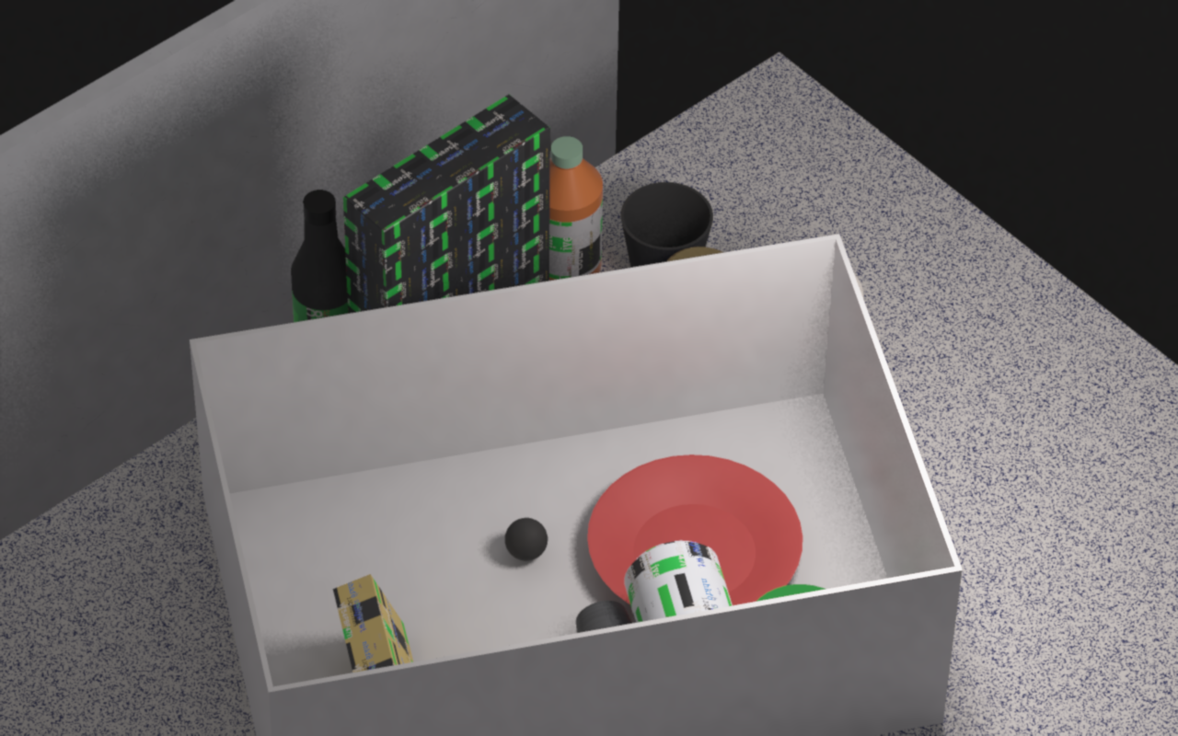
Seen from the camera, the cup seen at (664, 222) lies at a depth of 13.5 ft.
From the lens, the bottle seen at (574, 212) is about 13.2 ft away.
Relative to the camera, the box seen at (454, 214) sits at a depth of 12.7 ft.
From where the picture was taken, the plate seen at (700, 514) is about 12.9 ft away.
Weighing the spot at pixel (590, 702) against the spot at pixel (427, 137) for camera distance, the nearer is the spot at pixel (590, 702).
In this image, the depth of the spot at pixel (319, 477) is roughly 13.0 ft.
